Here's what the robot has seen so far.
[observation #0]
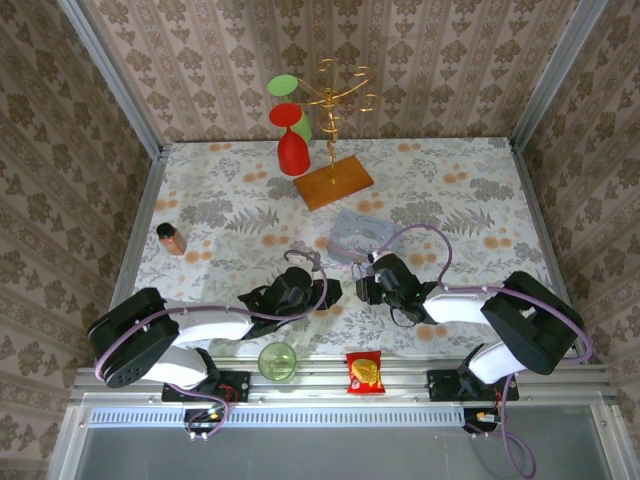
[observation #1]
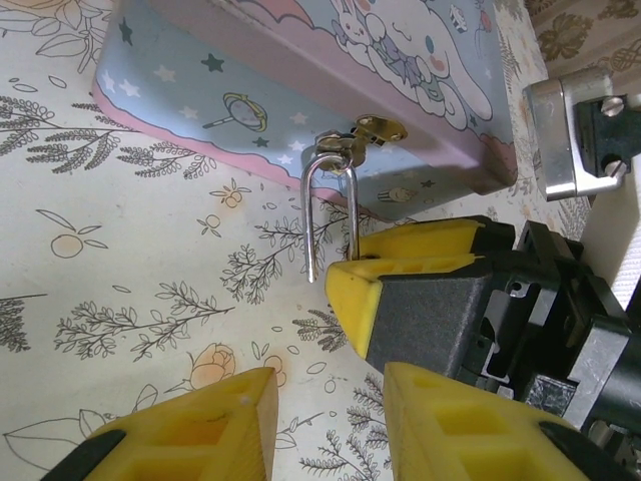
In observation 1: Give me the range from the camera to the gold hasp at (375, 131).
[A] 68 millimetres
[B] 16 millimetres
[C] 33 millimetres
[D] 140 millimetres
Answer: D
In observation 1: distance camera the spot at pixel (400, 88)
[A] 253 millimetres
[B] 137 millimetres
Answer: B
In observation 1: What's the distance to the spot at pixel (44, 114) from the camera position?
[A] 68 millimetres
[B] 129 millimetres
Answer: B
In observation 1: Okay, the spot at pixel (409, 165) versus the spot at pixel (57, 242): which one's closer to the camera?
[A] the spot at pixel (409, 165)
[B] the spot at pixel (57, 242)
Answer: B
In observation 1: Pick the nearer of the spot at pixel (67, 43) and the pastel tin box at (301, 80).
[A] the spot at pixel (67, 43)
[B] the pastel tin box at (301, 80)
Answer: B
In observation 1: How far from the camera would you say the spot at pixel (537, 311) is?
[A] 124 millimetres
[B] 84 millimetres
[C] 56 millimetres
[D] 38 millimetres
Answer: A
